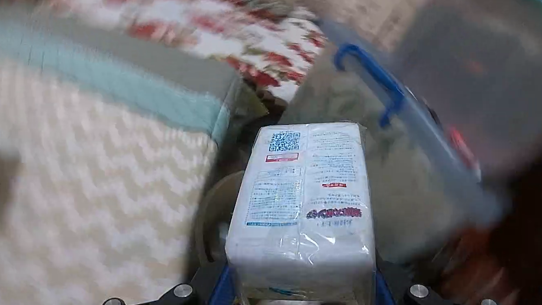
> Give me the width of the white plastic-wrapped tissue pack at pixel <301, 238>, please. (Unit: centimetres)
I'd estimate 6.1cm.
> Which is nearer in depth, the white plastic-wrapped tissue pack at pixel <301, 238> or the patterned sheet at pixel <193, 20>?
That's the white plastic-wrapped tissue pack.
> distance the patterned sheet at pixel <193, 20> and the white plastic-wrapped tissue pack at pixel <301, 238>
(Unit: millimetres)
About 904mm apart.
